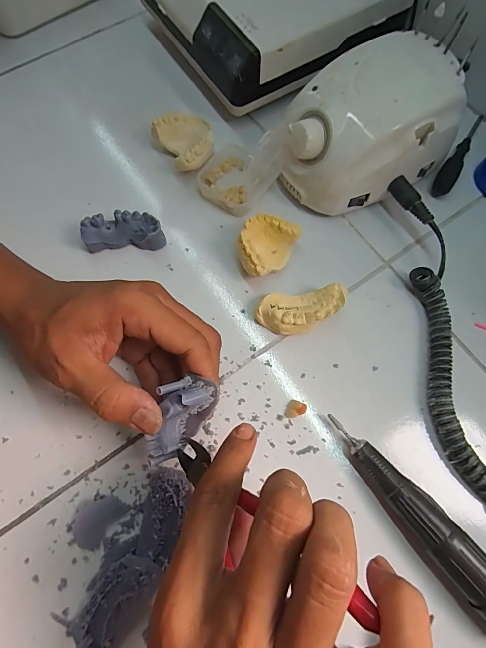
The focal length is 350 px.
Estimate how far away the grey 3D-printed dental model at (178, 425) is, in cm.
21.3
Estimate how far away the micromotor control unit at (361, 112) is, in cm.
29.6
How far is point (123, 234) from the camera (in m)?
0.284
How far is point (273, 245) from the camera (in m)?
0.279
